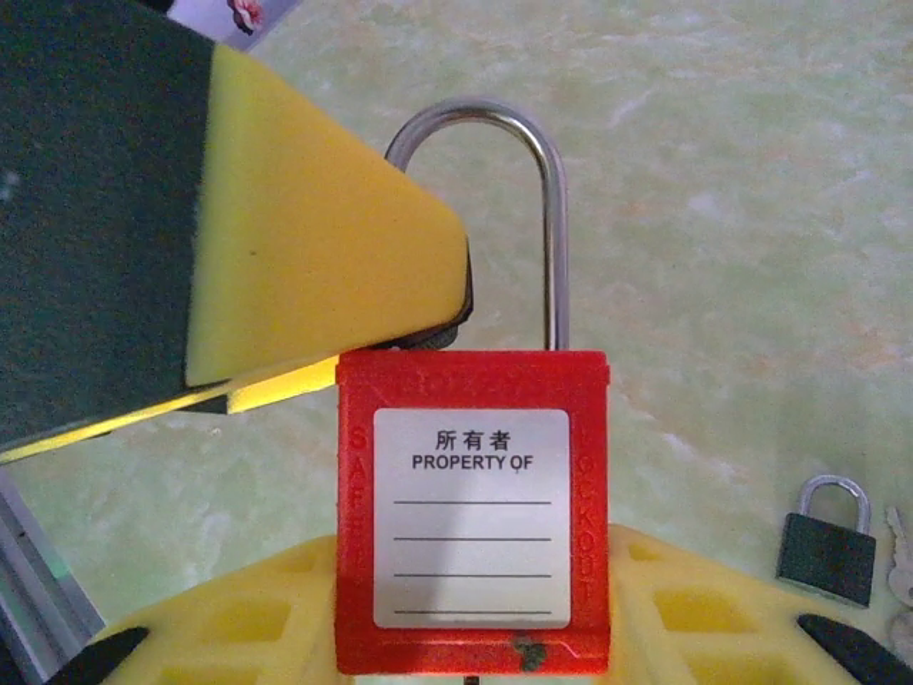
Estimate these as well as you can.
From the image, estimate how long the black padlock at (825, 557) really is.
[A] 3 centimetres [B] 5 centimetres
B
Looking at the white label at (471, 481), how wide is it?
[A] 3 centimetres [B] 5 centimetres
A
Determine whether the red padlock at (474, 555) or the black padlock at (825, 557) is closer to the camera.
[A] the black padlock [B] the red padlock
B
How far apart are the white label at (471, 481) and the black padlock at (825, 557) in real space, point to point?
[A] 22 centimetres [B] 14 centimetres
A
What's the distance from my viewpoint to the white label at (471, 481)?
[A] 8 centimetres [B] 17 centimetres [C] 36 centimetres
A
